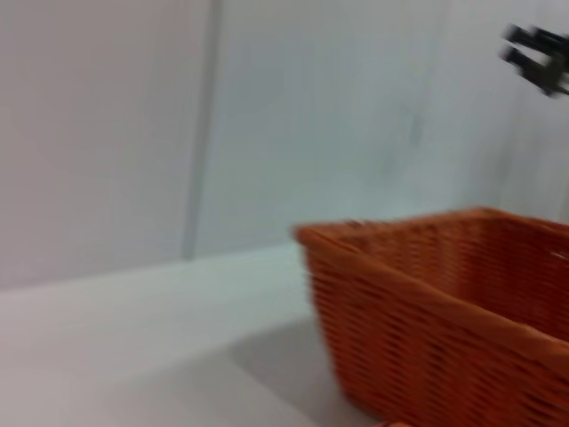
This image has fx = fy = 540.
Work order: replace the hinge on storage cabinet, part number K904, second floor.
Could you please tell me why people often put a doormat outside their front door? People use a doormat to wipe dirt and moisture off their shoes before going inside.
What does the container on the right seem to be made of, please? It seems to be made of woven wicker or a similar woven material.
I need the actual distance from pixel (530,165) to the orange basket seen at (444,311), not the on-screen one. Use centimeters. 96.9
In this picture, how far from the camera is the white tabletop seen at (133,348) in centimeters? 38.4
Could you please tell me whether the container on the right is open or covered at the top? It is open at the top, with no lid on it.
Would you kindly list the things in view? An orange-brown basket, a white surface, a pale wall and a dark object at the upper right.
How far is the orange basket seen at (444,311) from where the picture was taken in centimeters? 26.6
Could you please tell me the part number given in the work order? The part number is K904.
